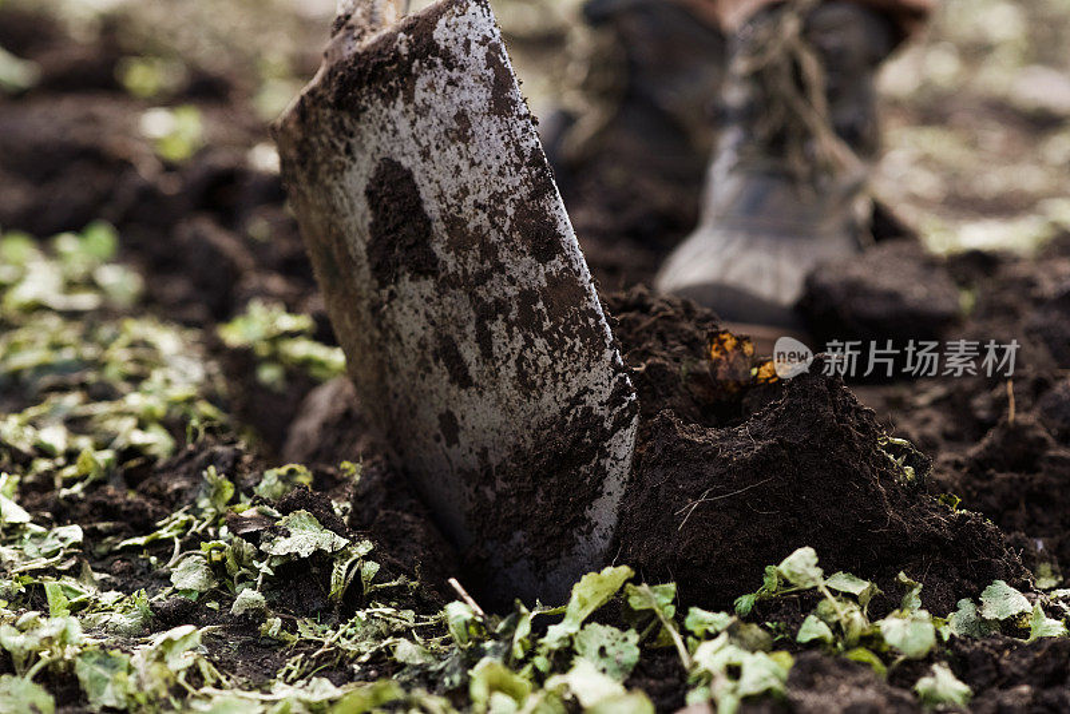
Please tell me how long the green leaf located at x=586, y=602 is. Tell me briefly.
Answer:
5.5 centimeters end to end.
